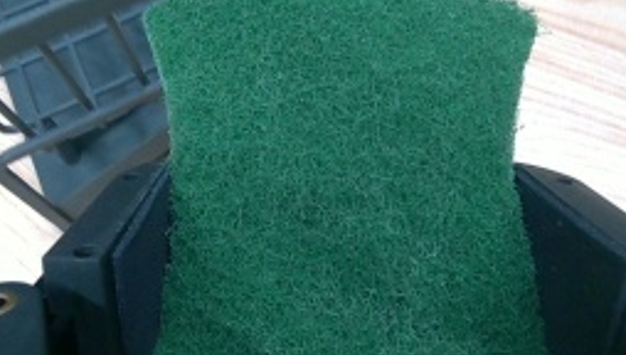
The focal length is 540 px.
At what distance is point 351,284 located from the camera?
80 millimetres

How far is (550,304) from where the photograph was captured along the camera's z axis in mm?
82

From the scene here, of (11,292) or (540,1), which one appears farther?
(540,1)

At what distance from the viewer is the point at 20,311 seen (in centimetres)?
6.2

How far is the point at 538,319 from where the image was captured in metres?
0.08

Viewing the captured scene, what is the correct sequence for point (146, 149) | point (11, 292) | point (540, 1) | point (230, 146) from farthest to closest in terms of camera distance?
point (540, 1)
point (146, 149)
point (230, 146)
point (11, 292)

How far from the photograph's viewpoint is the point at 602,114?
0.758 ft

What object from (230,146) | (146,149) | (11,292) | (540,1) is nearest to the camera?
(11,292)

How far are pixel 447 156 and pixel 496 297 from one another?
0.02m

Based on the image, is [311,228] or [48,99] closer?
[311,228]

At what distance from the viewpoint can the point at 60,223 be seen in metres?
0.21

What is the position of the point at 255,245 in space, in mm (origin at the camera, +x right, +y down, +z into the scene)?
(-9, 10, 82)

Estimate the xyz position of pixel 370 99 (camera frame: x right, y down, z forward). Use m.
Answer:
(0.009, -0.013, 0.087)

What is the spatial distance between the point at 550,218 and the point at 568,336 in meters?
0.02

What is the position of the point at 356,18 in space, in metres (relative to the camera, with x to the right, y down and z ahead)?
(0.007, -0.027, 0.091)

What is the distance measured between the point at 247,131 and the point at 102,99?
0.14m

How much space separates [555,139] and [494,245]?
16.2cm

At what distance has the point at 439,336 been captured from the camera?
79 millimetres

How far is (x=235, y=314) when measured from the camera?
0.08 meters

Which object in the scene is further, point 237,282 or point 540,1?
point 540,1

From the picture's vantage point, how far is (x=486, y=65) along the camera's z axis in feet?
0.30

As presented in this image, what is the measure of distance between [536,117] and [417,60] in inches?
6.39
